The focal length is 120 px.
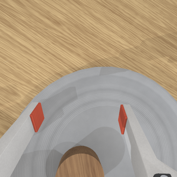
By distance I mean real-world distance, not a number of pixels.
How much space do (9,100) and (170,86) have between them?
0.839 ft

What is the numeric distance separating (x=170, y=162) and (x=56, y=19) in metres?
0.284

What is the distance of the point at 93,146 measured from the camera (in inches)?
6.61

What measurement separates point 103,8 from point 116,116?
0.186m

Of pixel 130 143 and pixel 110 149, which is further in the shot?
pixel 110 149

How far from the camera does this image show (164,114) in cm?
17.2

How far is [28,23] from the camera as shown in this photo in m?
0.188

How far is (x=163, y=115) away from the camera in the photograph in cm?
17.3

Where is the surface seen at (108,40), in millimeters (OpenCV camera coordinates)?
(35, -81, 197)

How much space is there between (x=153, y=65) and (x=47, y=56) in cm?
17.7

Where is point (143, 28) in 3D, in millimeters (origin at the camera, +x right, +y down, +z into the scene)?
(99, -107, 206)

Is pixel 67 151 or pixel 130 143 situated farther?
pixel 67 151

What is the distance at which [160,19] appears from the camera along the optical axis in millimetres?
212

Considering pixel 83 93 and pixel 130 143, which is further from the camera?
pixel 83 93

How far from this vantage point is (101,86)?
171 millimetres

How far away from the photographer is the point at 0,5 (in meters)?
0.188

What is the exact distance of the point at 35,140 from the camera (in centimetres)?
15.4
